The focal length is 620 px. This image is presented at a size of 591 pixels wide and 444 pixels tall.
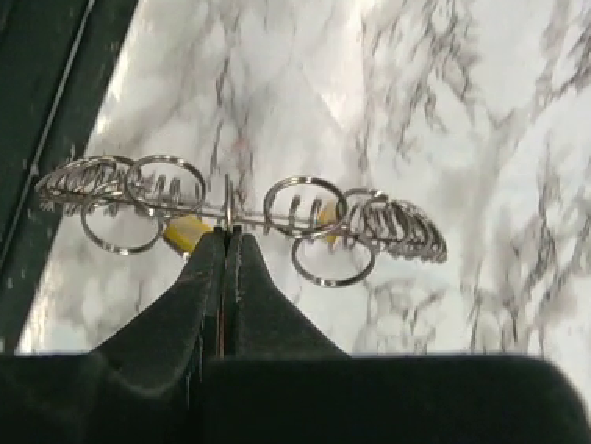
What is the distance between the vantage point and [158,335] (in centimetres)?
8.7

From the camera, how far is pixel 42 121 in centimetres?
37.8

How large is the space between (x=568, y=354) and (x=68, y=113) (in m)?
0.363

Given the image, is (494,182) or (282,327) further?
(494,182)

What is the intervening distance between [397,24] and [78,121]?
0.715 feet

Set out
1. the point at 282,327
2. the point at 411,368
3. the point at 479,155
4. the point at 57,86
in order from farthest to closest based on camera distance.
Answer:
1. the point at 479,155
2. the point at 57,86
3. the point at 282,327
4. the point at 411,368

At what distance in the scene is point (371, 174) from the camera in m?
0.403

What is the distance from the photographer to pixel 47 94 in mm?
377

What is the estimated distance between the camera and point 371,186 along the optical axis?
15.89 inches

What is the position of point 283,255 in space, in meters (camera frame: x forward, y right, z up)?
(0.399, -0.008, -0.021)

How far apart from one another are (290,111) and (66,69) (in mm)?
147

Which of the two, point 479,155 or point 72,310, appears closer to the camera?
point 72,310

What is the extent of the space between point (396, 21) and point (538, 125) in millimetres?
119

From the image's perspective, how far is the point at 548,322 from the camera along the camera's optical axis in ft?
1.386

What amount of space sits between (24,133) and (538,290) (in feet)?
1.148

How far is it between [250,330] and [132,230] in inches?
12.30

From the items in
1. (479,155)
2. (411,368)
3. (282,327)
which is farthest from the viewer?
(479,155)

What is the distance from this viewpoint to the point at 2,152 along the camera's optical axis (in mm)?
374

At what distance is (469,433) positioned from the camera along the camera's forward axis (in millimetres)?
33

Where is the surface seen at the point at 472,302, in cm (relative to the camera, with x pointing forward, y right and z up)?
(41.5, 11.5, -5.2)

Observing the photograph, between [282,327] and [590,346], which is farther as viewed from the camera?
[590,346]

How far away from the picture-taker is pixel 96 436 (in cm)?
4.0

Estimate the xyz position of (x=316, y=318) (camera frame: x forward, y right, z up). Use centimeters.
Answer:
(40.2, 1.3, -6.1)
